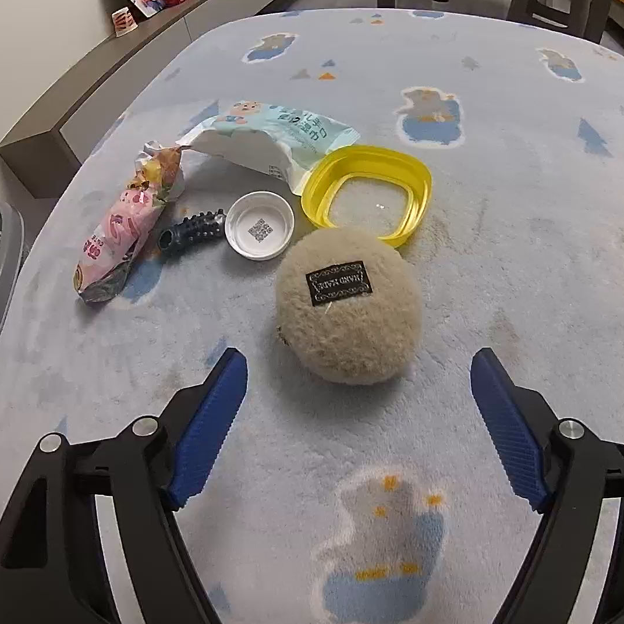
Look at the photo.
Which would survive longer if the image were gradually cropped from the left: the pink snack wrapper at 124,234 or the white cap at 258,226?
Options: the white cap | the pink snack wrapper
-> the white cap
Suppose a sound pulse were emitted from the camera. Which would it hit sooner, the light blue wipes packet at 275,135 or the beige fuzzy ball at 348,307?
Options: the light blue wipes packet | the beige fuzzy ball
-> the beige fuzzy ball
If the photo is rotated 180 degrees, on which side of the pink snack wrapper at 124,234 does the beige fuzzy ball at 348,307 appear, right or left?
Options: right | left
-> left
